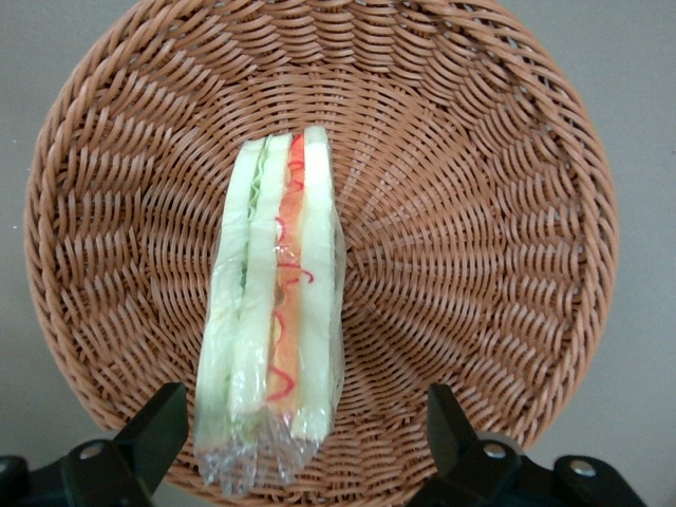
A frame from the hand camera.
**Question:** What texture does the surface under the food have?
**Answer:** A woven wicker texture

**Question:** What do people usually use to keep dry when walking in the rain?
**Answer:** An umbrella or a raincoat

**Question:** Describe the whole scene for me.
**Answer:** A sandwich in clear plastic wrap lies in a round, brown woven basket on a plain grey surface. It has white bread with layers of green and orange-red filling. Two black gripper fingers reach in from the bottom of the view.

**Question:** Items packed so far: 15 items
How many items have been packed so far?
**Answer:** 15 items

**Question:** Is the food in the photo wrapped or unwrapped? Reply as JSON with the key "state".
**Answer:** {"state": "wrapped"}

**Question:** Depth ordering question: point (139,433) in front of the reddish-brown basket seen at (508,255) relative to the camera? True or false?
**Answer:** true

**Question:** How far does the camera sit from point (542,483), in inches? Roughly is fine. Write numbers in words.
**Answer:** four inches

